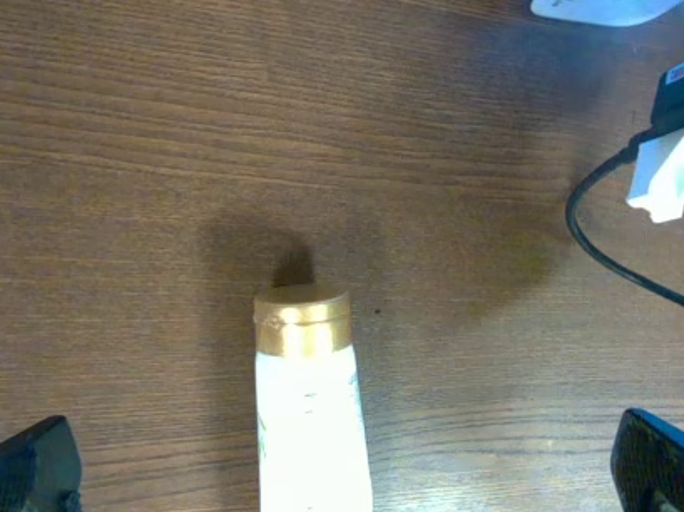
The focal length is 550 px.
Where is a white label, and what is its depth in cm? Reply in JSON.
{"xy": [316, 507], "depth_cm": 25.5}
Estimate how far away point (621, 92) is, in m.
0.35
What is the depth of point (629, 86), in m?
0.35
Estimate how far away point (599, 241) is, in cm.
35.6
